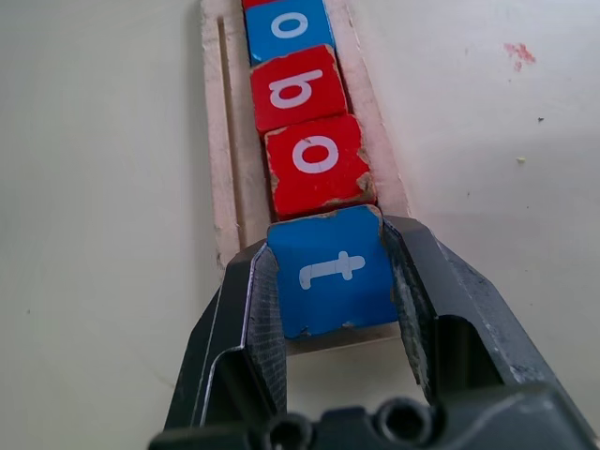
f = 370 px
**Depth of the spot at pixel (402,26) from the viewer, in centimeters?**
~15.2 cm

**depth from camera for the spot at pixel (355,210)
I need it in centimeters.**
~10.3 cm

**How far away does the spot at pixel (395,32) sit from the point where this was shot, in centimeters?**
~15.2 cm

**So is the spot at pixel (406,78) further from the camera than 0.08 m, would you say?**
yes

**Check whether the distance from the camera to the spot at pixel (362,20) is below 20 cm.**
yes

